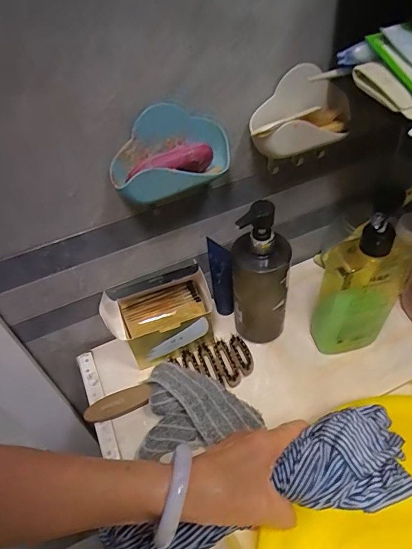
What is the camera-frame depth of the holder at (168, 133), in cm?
38.4
